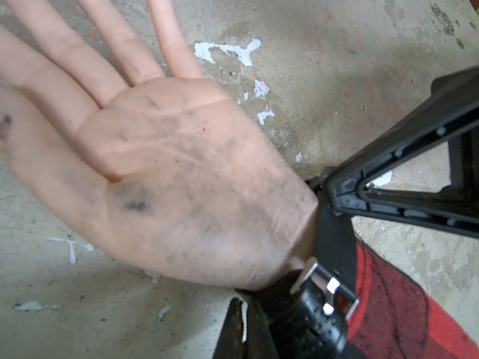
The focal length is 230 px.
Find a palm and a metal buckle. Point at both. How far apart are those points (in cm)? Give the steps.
Palm: pixel (184, 195), depth ~ 8.5 cm
Metal buckle: pixel (314, 272), depth ~ 9.0 cm
Difference across the image ~ 5.8 cm
Depth difference = 9.0 - 8.5 = 0.5 cm
Total distance = sqrt(difference across the image**2 + depth difference**2) = sqrt(5.8**2 + 0.5**2) = 5.8 cm
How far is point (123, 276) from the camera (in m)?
0.114
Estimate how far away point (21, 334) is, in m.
0.095
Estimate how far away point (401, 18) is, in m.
0.306
